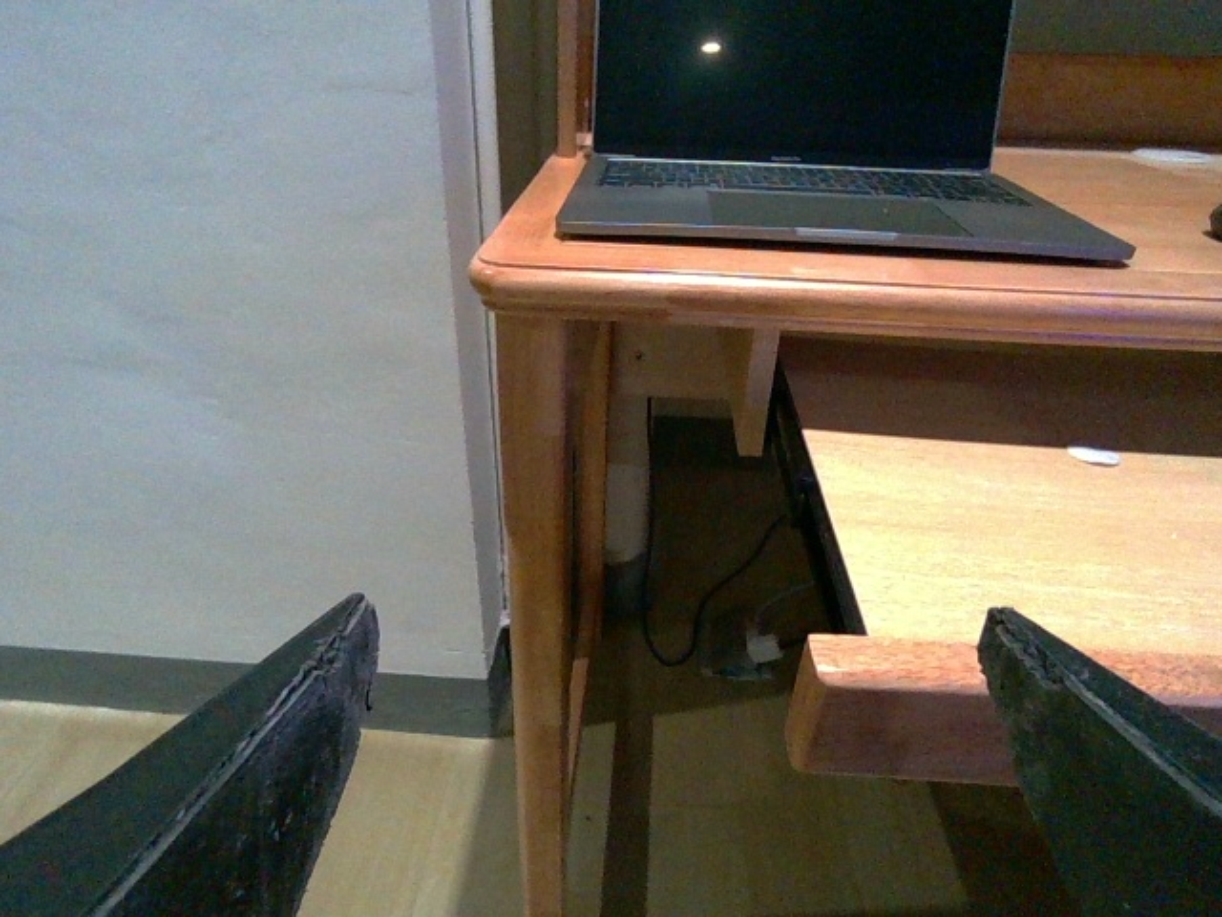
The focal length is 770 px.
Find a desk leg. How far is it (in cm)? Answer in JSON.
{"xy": [531, 344], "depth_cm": 39.3}
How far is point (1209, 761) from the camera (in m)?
0.071
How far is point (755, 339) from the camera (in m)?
0.380
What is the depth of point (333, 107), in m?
0.601
